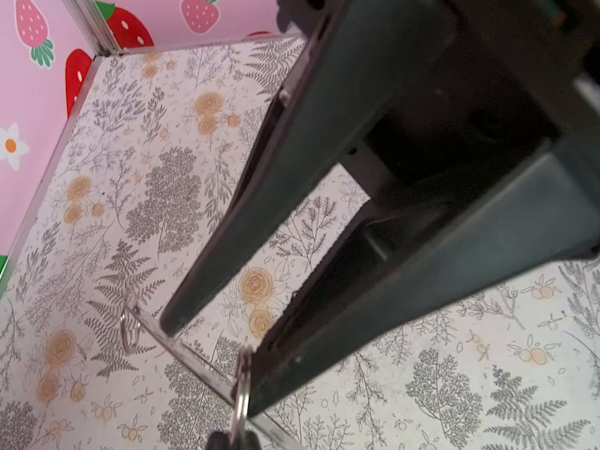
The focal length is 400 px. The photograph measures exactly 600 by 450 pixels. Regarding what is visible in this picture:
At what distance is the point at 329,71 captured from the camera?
0.077 meters

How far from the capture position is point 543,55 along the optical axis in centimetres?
8.3

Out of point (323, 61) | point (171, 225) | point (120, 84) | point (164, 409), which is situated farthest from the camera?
point (120, 84)

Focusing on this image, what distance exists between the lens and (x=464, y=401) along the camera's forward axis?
0.374 m

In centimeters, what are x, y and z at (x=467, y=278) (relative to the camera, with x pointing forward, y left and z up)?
(8.5, -3.2, -1.0)

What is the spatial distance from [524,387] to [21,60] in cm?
71.3

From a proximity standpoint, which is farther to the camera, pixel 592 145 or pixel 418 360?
pixel 418 360

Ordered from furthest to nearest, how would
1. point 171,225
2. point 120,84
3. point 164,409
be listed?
point 120,84 > point 171,225 > point 164,409

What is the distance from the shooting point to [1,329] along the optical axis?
0.440m

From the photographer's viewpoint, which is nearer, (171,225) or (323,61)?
(323,61)

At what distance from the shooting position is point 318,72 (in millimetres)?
76

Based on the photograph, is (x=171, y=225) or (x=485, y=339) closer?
(x=485, y=339)

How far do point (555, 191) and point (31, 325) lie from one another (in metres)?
0.532

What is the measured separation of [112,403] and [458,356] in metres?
0.342

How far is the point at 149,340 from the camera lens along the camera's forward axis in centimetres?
41.8

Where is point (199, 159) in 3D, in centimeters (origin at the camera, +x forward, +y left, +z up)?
(52.7, 14.0, 8.2)

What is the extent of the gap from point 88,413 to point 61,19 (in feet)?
1.891

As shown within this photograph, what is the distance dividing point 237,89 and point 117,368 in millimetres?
388

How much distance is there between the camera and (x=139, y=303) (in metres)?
0.438

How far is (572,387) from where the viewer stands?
0.374 metres

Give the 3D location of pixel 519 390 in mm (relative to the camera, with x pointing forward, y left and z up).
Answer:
(374, -181, -132)

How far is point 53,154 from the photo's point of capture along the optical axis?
23.16 inches

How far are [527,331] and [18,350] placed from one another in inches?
21.14
